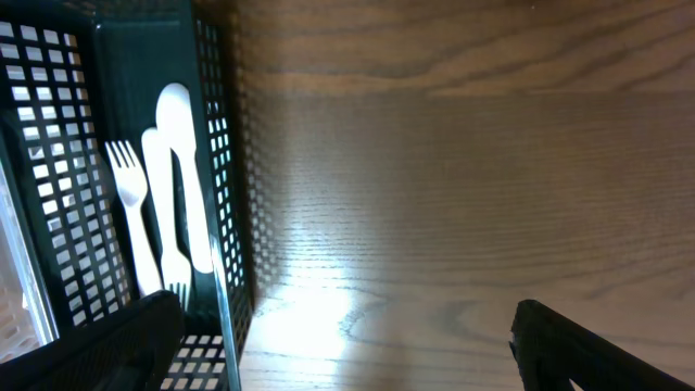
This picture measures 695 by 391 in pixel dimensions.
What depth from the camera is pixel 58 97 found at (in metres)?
0.239

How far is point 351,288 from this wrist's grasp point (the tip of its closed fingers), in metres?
0.231

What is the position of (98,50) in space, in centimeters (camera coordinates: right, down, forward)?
(-18.7, -10.9, 26.6)

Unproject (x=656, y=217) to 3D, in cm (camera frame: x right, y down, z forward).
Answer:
(26.0, 2.0, 29.1)

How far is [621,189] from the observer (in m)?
0.286

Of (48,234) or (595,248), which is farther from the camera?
(595,248)

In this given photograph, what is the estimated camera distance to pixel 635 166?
280 mm

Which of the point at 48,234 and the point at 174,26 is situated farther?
the point at 174,26

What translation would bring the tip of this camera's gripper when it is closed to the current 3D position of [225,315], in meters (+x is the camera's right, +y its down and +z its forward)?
(-0.079, 0.046, 0.140)

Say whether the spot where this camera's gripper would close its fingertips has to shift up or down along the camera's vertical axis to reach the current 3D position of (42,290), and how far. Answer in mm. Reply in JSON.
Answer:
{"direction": "down", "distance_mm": 28}

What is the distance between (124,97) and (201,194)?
9.6 centimetres

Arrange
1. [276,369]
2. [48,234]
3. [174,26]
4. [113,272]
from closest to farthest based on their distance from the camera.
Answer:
[48,234]
[174,26]
[113,272]
[276,369]

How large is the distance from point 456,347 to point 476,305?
0.047 meters

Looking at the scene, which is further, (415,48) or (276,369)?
(276,369)

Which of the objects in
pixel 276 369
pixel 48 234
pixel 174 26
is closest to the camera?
pixel 48 234

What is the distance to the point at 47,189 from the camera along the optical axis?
0.760 ft

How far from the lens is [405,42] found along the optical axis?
0.263 meters

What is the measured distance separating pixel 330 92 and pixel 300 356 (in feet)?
0.818

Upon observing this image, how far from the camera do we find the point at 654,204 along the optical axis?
288 millimetres

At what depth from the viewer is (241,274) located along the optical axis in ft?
0.966

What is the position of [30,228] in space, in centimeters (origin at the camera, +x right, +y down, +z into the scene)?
(-19.7, 2.2, 22.0)

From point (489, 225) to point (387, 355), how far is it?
158mm

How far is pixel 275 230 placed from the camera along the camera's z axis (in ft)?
1.012

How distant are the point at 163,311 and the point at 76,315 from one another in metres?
0.224

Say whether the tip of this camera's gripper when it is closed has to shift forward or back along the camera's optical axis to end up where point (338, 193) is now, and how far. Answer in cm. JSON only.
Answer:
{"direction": "forward", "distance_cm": 20.2}

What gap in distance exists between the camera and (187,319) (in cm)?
32.2

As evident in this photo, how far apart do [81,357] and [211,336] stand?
287mm
